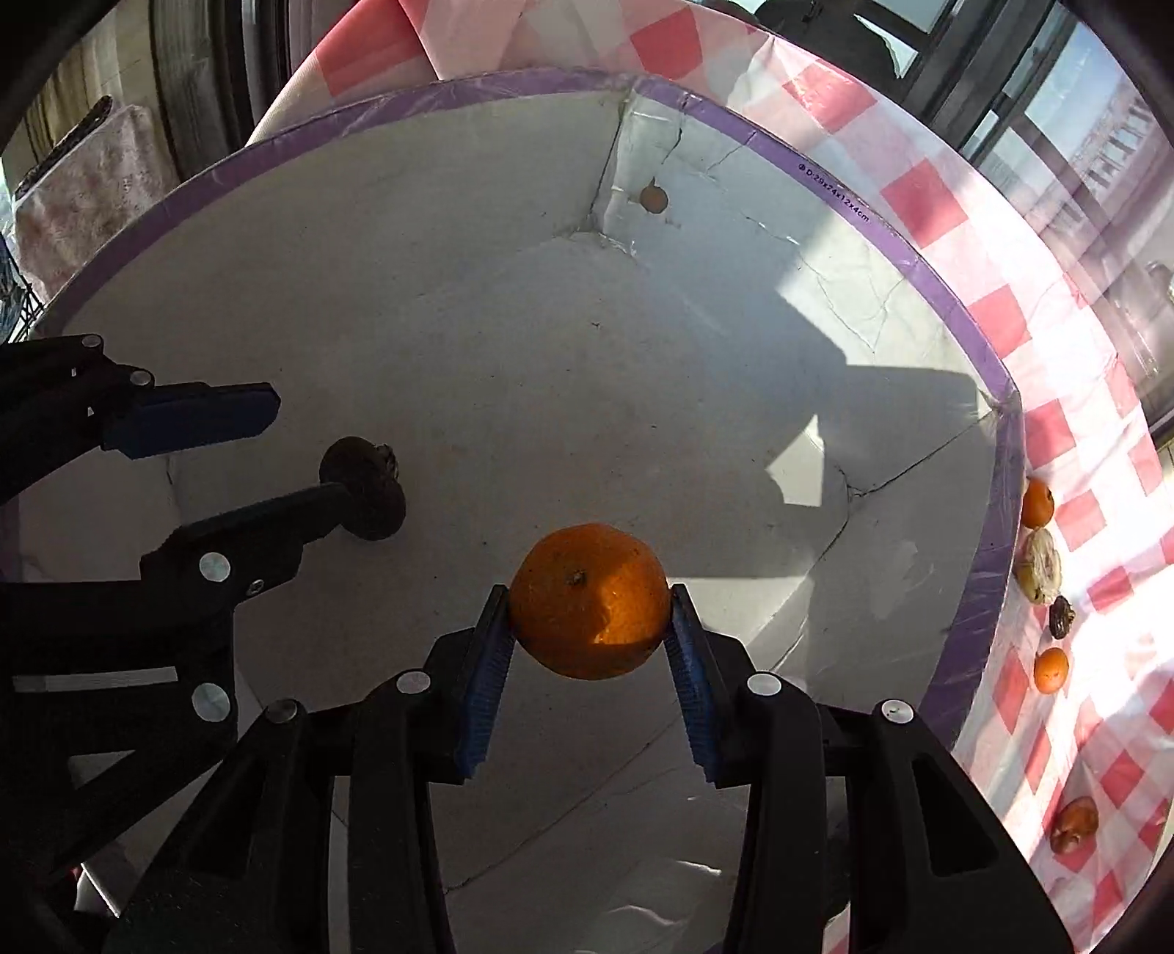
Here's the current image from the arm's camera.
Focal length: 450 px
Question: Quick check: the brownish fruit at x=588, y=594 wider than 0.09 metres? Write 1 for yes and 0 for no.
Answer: 0

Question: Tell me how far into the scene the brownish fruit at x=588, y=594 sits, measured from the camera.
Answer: 10.1 centimetres

